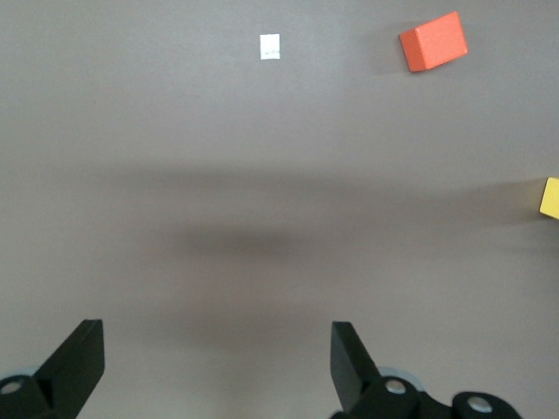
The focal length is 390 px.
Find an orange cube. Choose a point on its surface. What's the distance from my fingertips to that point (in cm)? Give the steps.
Where the fingertips would meet: at (218, 330), depth ≈ 16.4 cm
Orange cube: at (435, 42), depth ≈ 43.4 cm
Ahead = object depth - fingertip depth = 43.4 - 16.4 = 27.0 cm
Right of the fingertips ≈ 22.8 cm
Down from the fingertips ≈ -22.2 cm
Straight-line distance = √(ahead² + right² + down²) = √(27.0² + 22.8² + (-22.2)²) = 41.7 cm
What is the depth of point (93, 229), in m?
0.537
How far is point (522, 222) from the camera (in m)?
0.531
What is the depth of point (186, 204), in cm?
52.8
